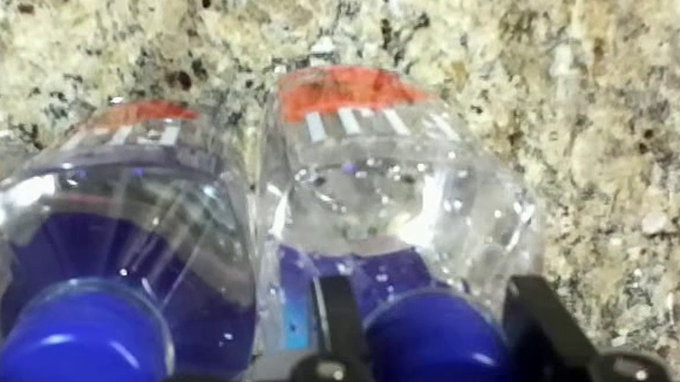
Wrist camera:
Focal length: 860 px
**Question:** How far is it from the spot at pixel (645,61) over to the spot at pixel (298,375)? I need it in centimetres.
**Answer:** Approx. 25 centimetres

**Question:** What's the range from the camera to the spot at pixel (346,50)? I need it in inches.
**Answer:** Approx. 12 inches

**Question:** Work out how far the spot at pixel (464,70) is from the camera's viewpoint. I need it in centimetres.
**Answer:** Approx. 32 centimetres

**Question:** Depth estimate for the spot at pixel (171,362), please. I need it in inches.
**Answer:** Approx. 6 inches

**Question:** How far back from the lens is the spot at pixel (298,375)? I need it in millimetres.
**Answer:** Approx. 125 millimetres

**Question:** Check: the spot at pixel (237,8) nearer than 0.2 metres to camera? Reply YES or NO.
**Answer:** NO

